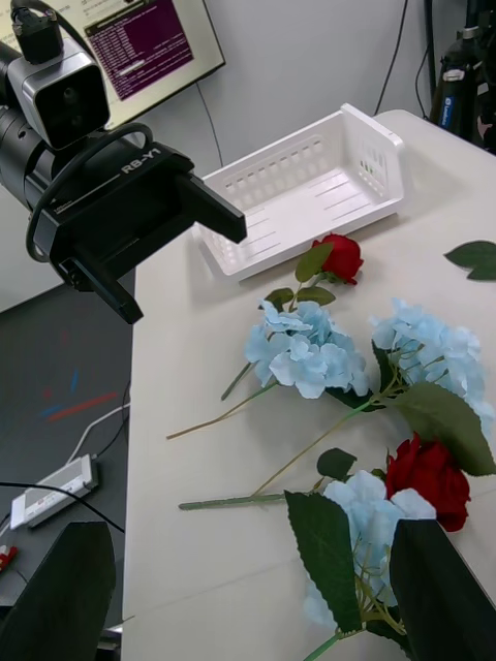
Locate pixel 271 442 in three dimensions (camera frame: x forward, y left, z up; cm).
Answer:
(50.0, -3.5, -13.6)

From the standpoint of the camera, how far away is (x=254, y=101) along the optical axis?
2.133 meters

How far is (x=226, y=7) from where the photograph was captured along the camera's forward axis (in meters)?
1.867

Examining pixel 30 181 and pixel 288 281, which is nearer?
pixel 30 181

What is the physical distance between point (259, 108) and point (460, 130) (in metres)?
1.461

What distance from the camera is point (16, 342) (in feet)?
8.299

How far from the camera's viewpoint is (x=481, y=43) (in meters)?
0.792

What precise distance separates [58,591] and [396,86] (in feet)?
8.774

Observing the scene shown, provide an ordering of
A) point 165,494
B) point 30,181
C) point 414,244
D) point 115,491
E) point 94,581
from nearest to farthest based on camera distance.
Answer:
1. point 94,581
2. point 30,181
3. point 165,494
4. point 414,244
5. point 115,491

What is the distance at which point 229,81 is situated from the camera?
205.1 cm

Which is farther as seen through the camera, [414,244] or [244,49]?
[244,49]

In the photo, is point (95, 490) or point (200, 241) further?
point (95, 490)

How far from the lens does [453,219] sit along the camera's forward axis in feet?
2.097

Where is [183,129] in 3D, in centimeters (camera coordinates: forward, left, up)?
(216.7, 31.8, 108.7)

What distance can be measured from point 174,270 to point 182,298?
116mm

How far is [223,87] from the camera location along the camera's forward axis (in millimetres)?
2066

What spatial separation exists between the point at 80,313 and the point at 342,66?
200.4 centimetres

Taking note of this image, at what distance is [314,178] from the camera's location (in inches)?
34.67

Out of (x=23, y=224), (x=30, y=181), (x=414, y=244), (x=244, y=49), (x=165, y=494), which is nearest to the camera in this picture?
(x=30, y=181)

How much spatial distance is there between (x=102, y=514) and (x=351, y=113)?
4.730 feet

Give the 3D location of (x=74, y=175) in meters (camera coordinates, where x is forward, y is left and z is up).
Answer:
(0.269, 0.112, 0.105)

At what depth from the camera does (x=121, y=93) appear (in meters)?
1.802

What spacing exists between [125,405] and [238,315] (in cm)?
123.4
